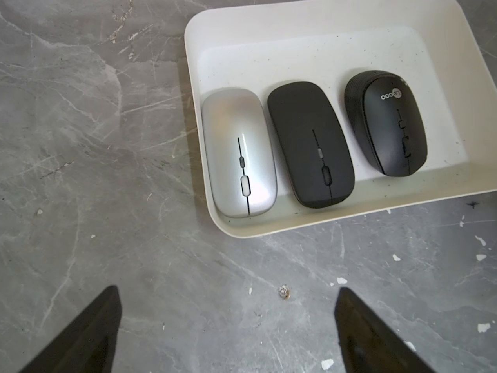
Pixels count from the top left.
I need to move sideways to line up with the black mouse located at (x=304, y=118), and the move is 7.3 cm to the right.
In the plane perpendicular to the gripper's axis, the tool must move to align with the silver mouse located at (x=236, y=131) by 1.1 cm to the right and 0.2 cm up.
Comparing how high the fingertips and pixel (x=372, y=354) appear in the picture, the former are higher.
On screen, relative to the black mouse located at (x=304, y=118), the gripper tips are lower.
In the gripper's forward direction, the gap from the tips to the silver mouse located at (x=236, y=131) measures 14.8 cm.
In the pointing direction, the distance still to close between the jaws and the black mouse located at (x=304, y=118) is 16.0 cm.
